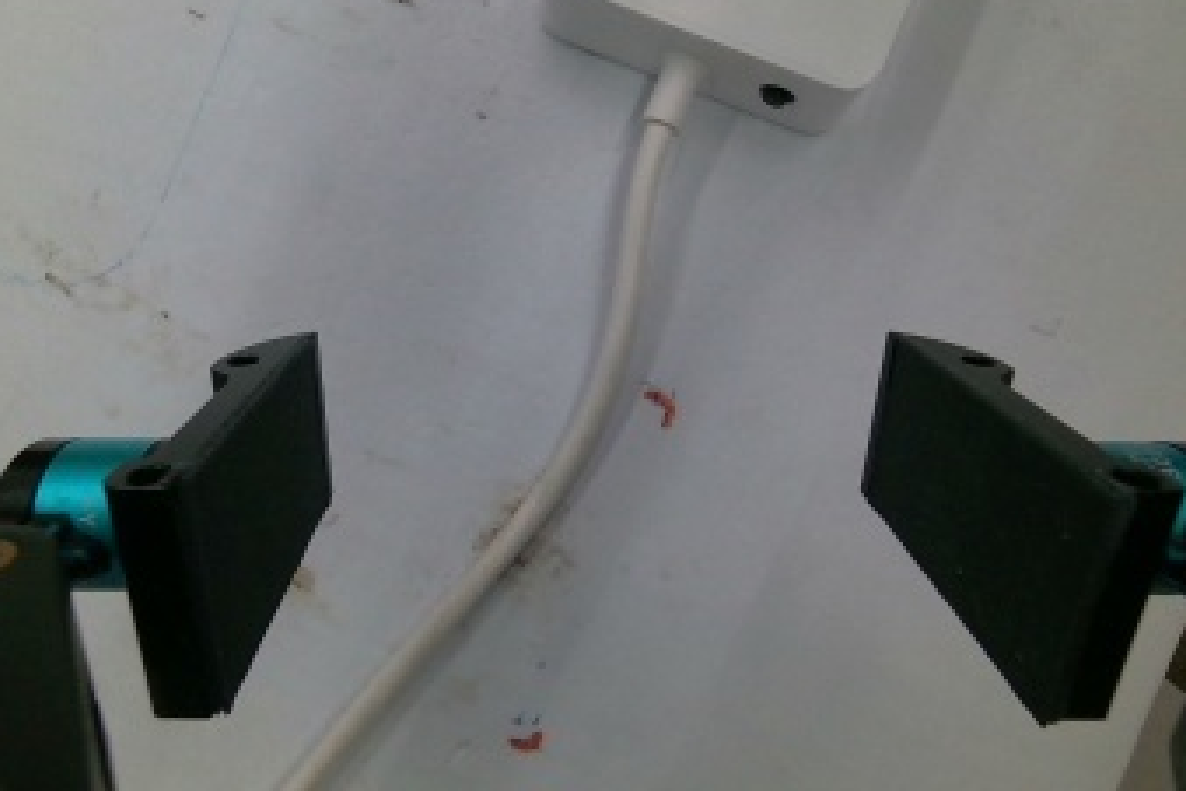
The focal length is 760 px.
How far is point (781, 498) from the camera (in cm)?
20.0
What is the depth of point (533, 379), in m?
0.205
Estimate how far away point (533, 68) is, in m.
0.209
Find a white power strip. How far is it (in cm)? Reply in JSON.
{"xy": [785, 15], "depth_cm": 17.6}
